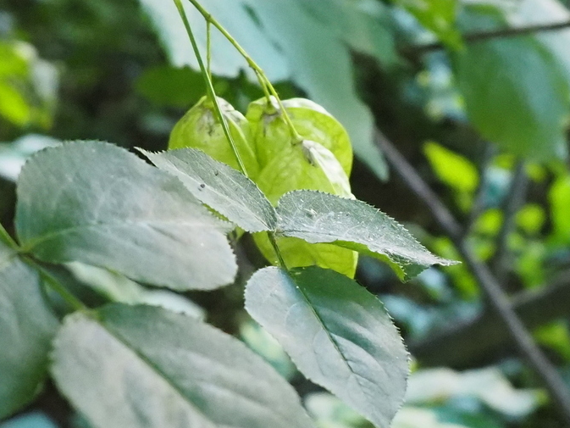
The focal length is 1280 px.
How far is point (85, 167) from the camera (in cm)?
32.6
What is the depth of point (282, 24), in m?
0.529
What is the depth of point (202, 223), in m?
0.324
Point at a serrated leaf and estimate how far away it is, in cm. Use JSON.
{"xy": [196, 412], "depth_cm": 28.4}
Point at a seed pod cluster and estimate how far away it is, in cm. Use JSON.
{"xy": [279, 162], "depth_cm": 37.8}
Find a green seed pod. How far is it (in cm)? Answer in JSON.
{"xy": [309, 178], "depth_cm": 37.3}
